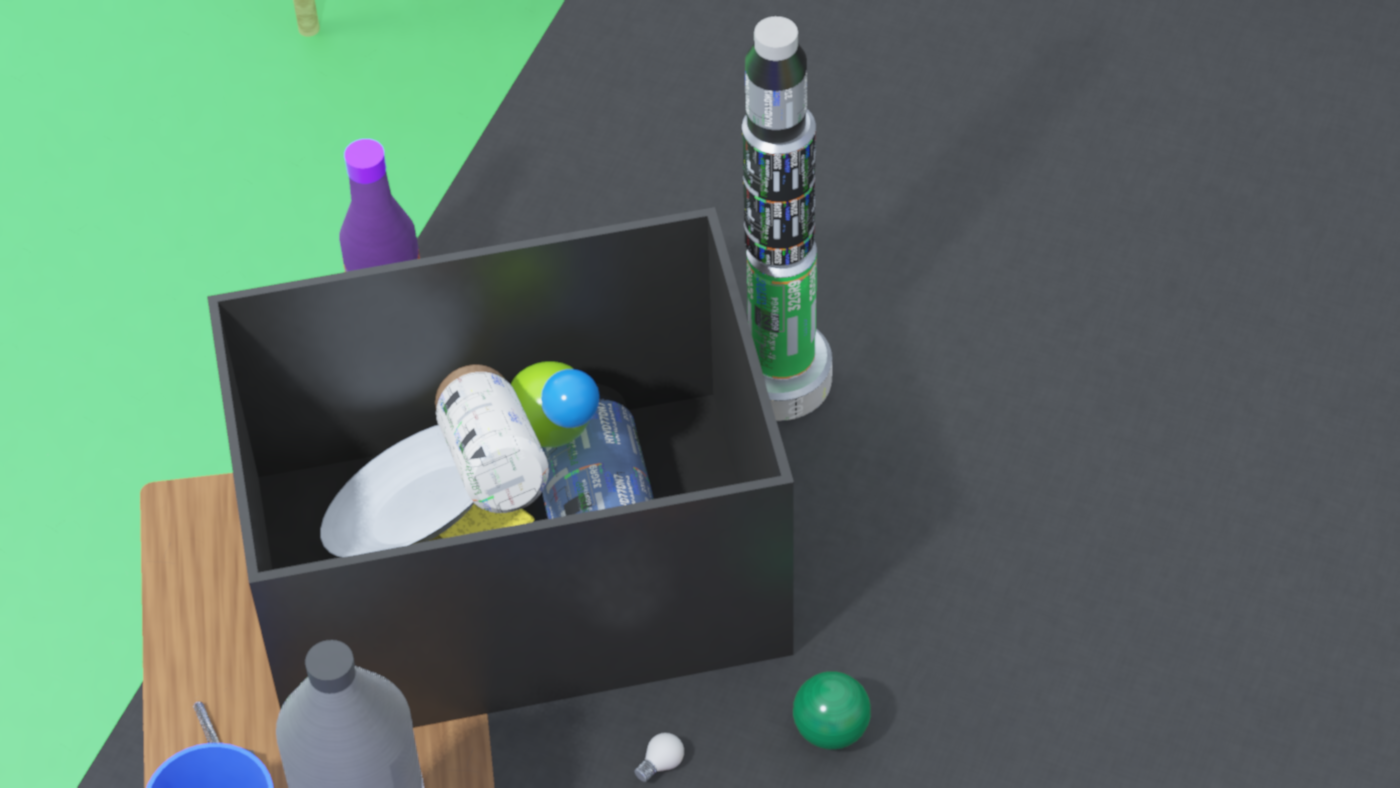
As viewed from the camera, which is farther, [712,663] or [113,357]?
[113,357]

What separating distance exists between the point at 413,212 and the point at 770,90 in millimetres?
1726

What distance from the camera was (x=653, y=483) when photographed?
2.385 m

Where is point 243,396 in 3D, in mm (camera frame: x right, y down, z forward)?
(-347, 2, 2316)

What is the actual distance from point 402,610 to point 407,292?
0.260 metres

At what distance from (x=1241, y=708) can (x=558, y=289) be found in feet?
1.954

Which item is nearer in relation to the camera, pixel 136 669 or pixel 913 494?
pixel 913 494

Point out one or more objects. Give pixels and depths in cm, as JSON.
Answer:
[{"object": "bottle", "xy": [776, 82], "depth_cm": 214.7}, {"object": "jar", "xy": [490, 440], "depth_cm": 214.9}]

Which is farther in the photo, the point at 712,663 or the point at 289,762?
the point at 712,663

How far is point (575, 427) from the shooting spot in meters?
2.280

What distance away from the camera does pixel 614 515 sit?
2.100 metres

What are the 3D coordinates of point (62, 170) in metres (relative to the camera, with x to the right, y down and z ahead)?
(-0.813, -0.285, 3.888)

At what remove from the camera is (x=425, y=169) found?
12.711 ft

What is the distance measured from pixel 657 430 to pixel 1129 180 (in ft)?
1.554

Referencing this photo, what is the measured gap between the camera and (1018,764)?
2226 millimetres

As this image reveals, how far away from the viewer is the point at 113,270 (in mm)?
3783

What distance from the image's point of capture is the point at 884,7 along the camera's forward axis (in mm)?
2704

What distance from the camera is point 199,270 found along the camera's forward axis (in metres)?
3.780
